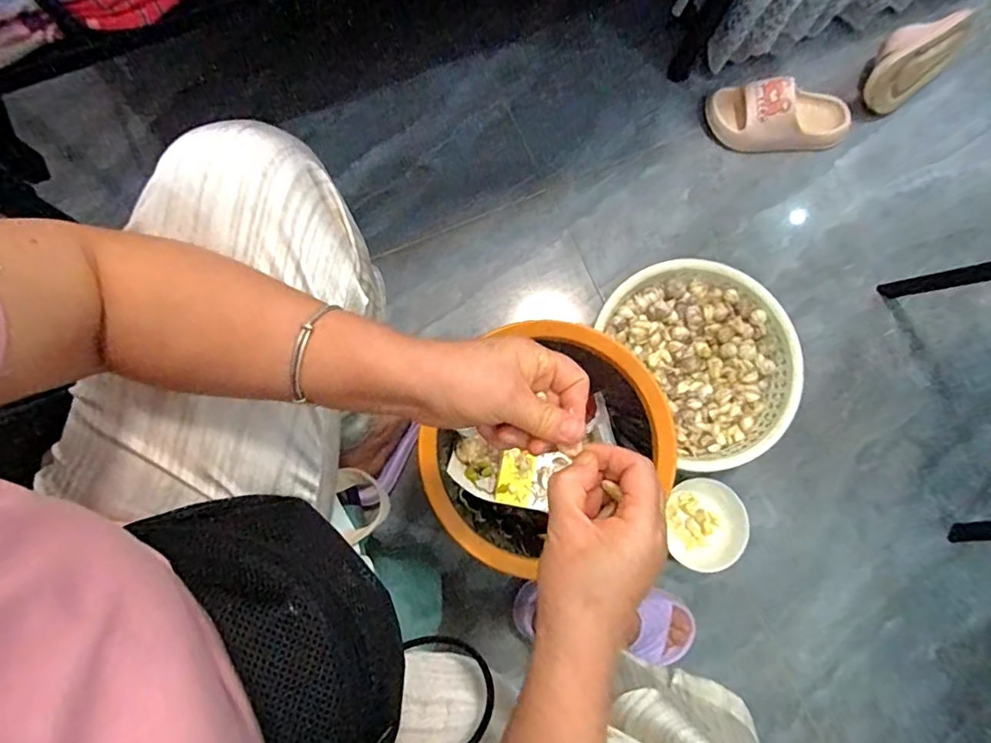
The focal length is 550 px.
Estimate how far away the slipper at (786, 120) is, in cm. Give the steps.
Opposite edges: (704, 117), (850, 111)
Actual size across the view ≈ 24.1 cm
Size in the image = √((850 - 704)² + (117 - 111)²) = 146 px
Distance from the camera = focal length × actual size / size in the image = 550 × 24.1 / 146 = 90.8 cm
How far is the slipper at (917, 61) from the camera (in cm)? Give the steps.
Opposite edges: (863, 101), (972, 9)
Actual size across the view ≈ 23.9 cm
Size in the image = √((972 - 863)² + (101 - 9)²) = 143 px
Distance from the camera = focal length × actual size / size in the image = 550 × 23.9 / 143 = 91.9 cm
